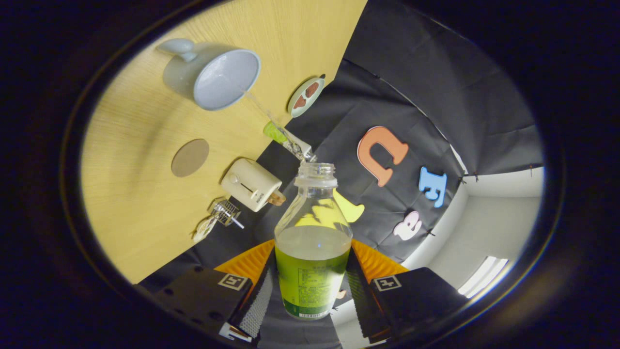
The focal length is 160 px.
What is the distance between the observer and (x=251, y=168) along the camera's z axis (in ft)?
1.56

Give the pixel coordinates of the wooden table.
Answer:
(135,218)

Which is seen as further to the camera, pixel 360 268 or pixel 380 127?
pixel 380 127

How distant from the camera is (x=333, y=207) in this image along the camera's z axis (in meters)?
0.12

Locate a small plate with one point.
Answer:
(305, 96)

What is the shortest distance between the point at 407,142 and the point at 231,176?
0.94 meters

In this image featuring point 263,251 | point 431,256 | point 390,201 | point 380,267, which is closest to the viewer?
point 380,267

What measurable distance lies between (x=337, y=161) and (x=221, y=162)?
0.55 meters

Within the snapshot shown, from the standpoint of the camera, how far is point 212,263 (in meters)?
0.74

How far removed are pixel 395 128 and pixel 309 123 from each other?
504mm

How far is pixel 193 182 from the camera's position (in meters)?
0.33

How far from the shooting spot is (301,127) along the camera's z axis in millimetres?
728

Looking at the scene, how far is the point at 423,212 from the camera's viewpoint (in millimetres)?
929

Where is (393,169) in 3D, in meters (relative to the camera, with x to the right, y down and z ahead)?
(0.461, -0.056, 0.835)

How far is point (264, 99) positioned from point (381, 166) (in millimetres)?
709

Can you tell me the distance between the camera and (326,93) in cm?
70.8

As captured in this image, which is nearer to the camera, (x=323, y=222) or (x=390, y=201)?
(x=323, y=222)

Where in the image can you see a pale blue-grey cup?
(213, 75)

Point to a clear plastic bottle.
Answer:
(312,242)

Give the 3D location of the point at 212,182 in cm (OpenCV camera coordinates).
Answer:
(-34.4, 2.1, 44.5)

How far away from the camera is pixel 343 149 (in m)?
0.78

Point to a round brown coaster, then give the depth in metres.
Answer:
(190, 157), 0.269 metres
